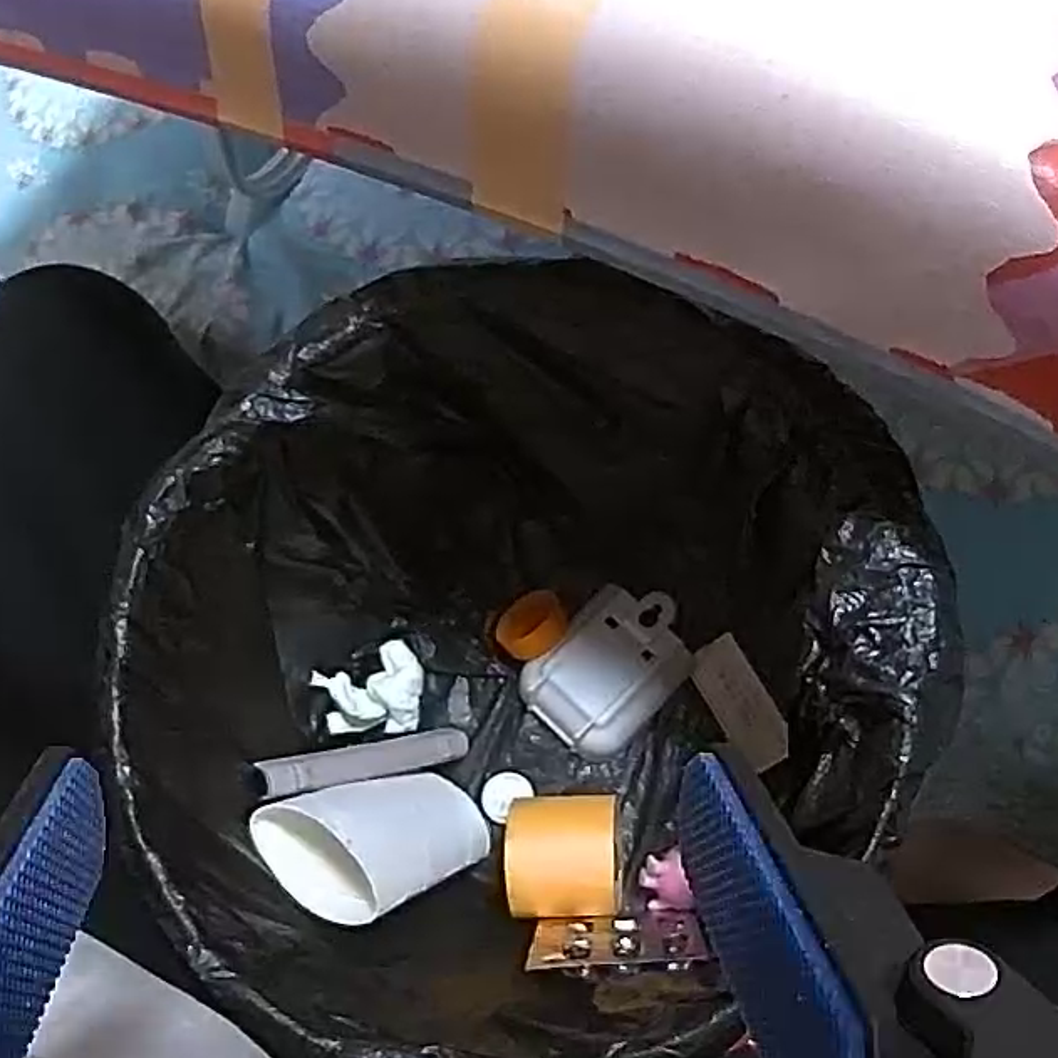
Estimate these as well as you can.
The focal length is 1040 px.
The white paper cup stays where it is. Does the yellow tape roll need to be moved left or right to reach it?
Left
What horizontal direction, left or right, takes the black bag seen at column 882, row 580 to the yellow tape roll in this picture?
Left
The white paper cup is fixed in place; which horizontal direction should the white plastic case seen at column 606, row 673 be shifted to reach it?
Left
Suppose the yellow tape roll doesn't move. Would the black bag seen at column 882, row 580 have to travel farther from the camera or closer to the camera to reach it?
Farther
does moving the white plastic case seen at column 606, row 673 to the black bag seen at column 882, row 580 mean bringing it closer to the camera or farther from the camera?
Closer
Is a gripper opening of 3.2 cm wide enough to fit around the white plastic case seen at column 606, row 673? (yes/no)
No
